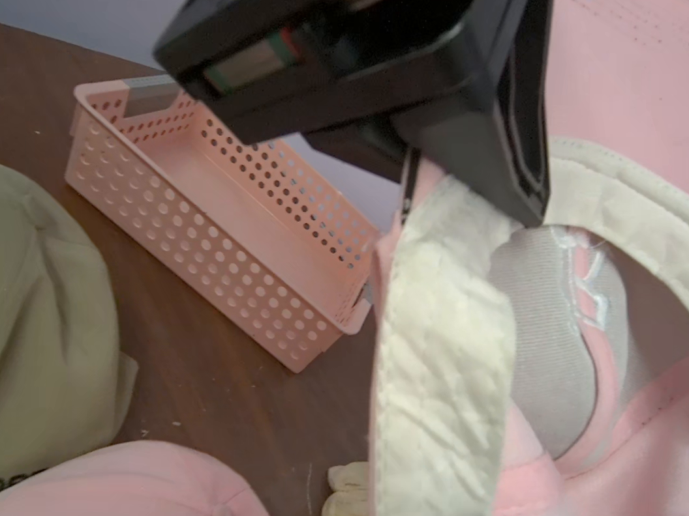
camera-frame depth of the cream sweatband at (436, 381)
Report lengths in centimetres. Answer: About 9.1 centimeters.
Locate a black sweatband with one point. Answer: No black sweatband in view.
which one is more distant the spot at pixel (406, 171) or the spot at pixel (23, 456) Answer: The spot at pixel (23, 456).
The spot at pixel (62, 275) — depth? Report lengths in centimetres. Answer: About 24.8 centimeters.
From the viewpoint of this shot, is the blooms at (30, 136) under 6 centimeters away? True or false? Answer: No blooms in this image.
